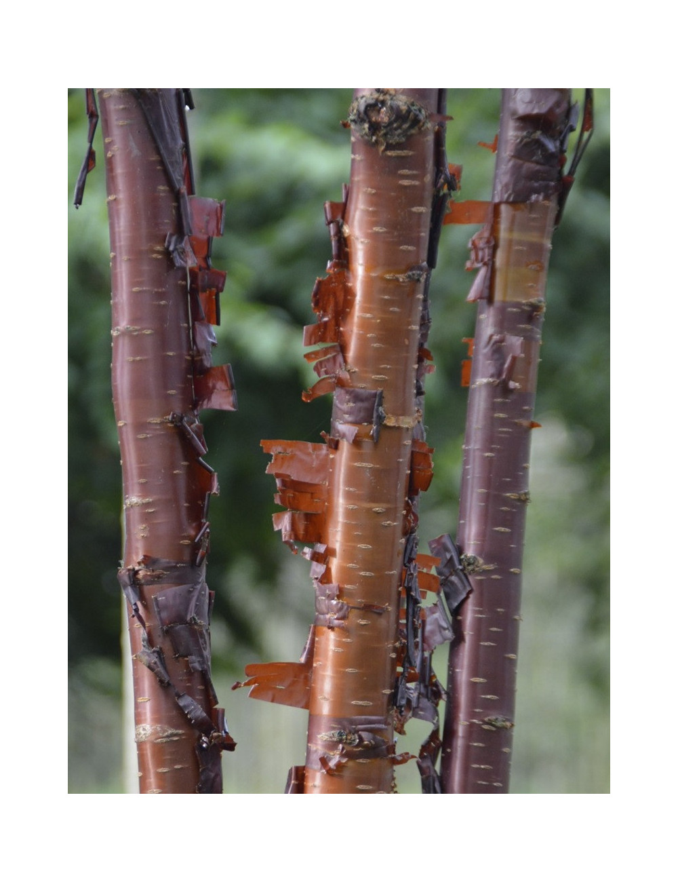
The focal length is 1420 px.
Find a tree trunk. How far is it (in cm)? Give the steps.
Pixel: (162, 428)
Opposite edges: (152, 89), (178, 788)
Span in pixels = sqrt((178 - 152)^2 + (788 - 89)^2) = 699 px
Real span: about 58.5 cm
Depth = focal length * real span / span in pixels = 1420 * 58.5 / 699 = 118.8 cm
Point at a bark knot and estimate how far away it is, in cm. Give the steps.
Pixel: (386, 117)
Opposite edges: (348, 115), (428, 120)
Span in pixels = sqrt((428 - 348)^2 + (120 - 115)^2) = 80 px
Real span: about 6.3 cm
Depth = focal length * real span / span in pixels = 1420 * 6.3 / 80 = 111.8 cm
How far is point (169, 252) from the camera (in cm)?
119.2
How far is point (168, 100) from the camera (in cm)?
119.7
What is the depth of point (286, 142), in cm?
154.3
